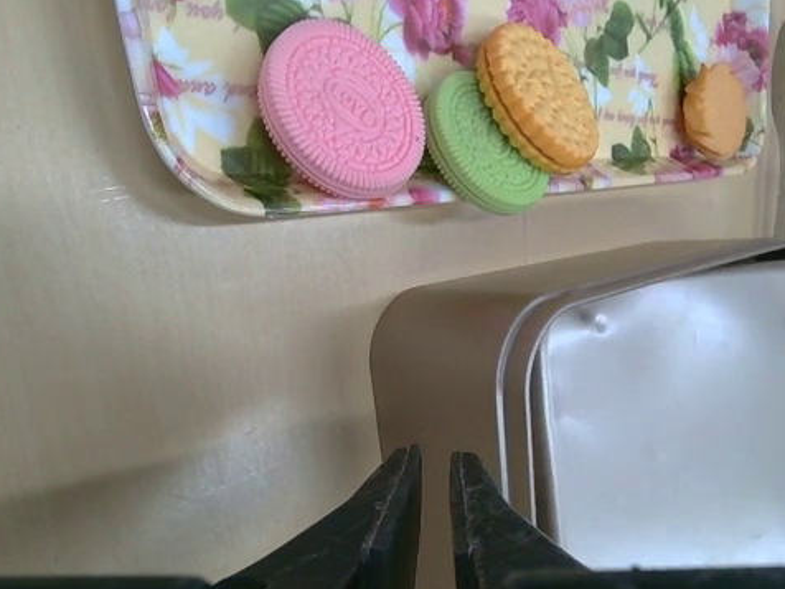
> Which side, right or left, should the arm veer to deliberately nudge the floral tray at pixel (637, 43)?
Right.
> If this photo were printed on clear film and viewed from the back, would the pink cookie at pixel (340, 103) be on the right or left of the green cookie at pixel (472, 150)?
Right.
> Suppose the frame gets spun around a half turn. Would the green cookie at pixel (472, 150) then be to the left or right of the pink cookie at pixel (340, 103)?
Left.
